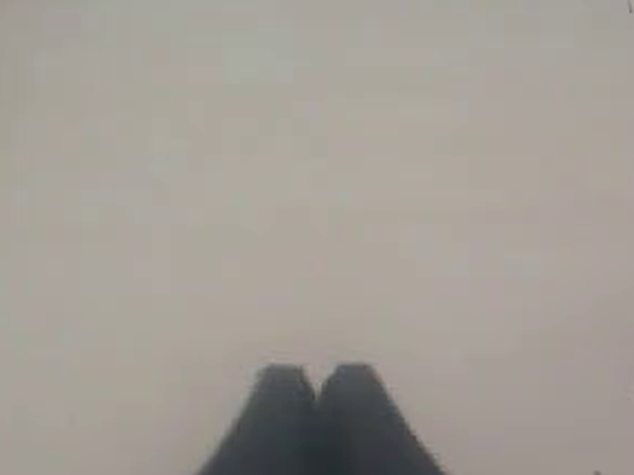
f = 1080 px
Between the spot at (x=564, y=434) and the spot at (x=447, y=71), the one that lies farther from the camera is the spot at (x=447, y=71).
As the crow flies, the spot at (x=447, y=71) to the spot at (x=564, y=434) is 24.1 cm.
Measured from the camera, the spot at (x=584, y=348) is 38.8 cm away.
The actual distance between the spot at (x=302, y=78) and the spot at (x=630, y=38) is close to 18.1 cm.
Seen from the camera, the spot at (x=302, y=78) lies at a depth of 53.9 cm.
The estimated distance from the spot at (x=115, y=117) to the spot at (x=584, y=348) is 24.5 cm.
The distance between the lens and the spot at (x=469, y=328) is 39.6 cm.
